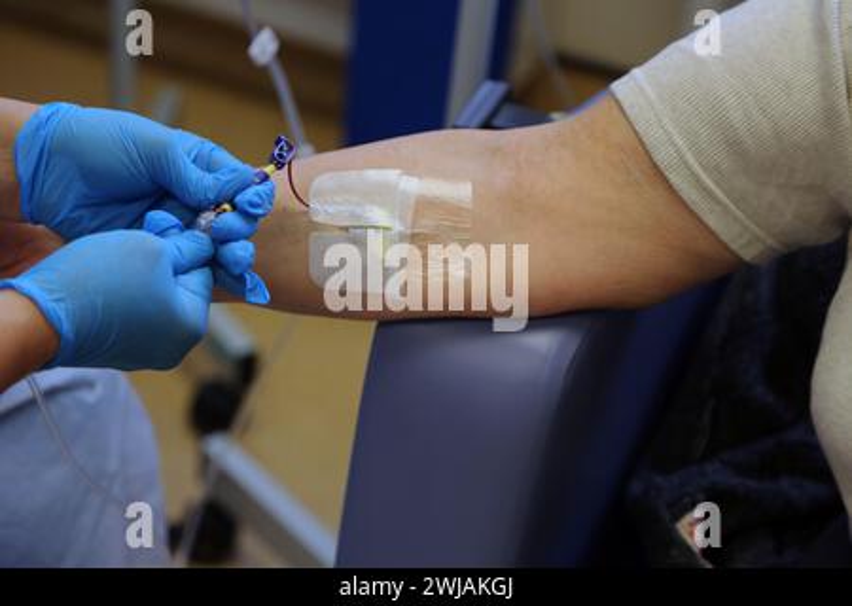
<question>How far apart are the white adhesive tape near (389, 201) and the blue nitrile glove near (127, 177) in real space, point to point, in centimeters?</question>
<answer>15.5 cm</answer>
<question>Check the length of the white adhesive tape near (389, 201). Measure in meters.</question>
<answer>0.097 m</answer>
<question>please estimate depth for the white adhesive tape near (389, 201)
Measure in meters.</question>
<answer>0.989 m</answer>
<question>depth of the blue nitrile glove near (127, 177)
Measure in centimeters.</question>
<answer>98.0 cm</answer>
